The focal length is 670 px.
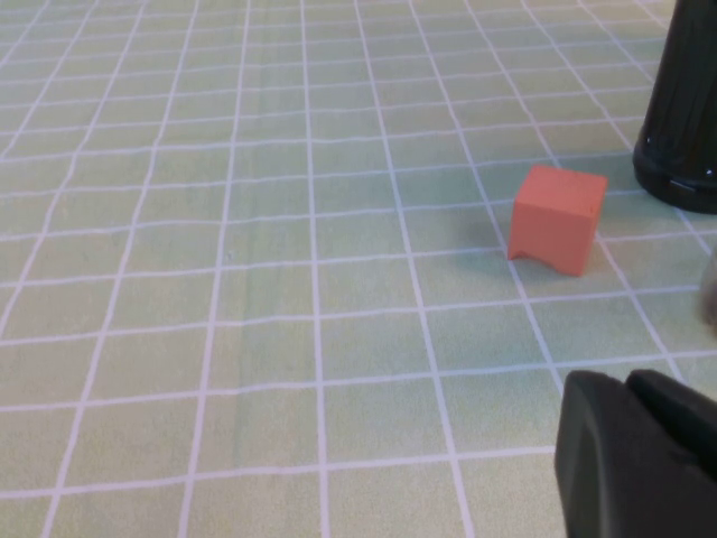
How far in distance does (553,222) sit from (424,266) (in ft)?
0.21

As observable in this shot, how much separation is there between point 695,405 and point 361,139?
346 millimetres

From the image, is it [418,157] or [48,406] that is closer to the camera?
[48,406]

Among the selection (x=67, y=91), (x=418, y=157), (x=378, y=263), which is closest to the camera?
(x=378, y=263)

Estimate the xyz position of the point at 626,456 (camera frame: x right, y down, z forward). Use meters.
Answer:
(0.034, 0.023, 0.086)

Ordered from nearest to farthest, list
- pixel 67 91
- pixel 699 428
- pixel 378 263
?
pixel 699 428 → pixel 378 263 → pixel 67 91

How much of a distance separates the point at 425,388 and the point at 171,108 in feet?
0.97

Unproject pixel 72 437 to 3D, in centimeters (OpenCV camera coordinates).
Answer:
(-11.0, 6.2, 26.6)

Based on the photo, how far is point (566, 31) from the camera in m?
0.54

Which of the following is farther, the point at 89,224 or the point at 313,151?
the point at 313,151

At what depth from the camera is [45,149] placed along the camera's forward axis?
0.43 meters

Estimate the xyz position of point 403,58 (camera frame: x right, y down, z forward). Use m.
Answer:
(0.037, -0.166, 0.512)

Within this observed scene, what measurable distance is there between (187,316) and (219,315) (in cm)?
1.5

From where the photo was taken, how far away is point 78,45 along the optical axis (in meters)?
0.56

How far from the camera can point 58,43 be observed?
1.852 ft

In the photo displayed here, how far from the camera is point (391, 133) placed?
42.9 centimetres

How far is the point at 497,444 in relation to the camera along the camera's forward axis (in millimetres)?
253

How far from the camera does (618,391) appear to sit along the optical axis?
0.345 feet

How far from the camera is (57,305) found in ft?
1.06

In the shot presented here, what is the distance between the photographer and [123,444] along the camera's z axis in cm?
26.2

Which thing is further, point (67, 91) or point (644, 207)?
point (67, 91)

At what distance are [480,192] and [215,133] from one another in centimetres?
17.7

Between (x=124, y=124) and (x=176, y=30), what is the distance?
0.528ft
